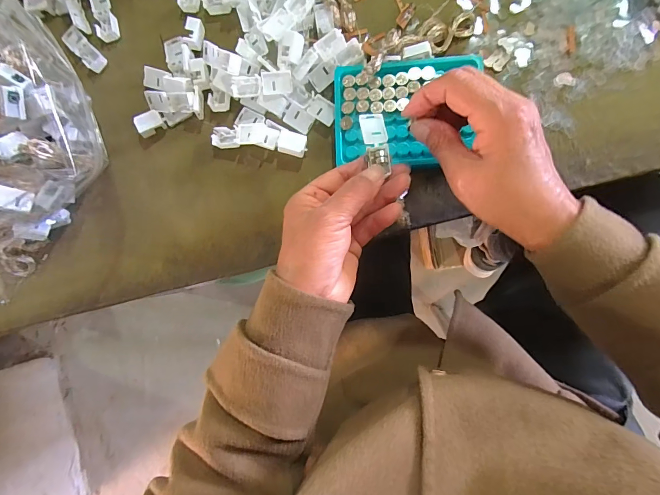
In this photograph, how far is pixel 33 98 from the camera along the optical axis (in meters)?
0.30

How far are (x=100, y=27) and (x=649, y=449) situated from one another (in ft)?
1.79

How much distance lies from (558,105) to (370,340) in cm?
30.5

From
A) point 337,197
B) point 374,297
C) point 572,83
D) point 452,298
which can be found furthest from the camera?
point 452,298

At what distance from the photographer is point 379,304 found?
1.638ft

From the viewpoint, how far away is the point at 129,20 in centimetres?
35.9

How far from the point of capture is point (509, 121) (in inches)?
8.29

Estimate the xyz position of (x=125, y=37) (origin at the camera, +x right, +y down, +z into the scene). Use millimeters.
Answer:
(-211, -217, 362)

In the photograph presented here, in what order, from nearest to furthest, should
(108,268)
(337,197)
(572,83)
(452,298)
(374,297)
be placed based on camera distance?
(337,197) < (572,83) < (108,268) < (374,297) < (452,298)

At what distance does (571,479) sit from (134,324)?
1122 millimetres

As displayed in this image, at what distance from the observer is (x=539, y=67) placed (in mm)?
313

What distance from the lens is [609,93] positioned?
0.31m

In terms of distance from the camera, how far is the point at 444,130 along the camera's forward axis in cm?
24.6

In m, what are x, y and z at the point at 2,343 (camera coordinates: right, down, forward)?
(-1.061, 0.312, 1.136)

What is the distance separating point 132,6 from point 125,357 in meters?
1.00

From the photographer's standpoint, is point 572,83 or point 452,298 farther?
point 452,298

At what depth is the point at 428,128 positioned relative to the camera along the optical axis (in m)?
0.26

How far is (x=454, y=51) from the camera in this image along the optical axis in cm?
32.4

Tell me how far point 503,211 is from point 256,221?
217 mm

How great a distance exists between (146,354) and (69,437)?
0.977 feet

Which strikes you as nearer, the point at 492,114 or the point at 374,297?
the point at 492,114

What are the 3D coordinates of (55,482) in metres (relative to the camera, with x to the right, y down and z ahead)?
(-0.727, 0.621, 0.927)
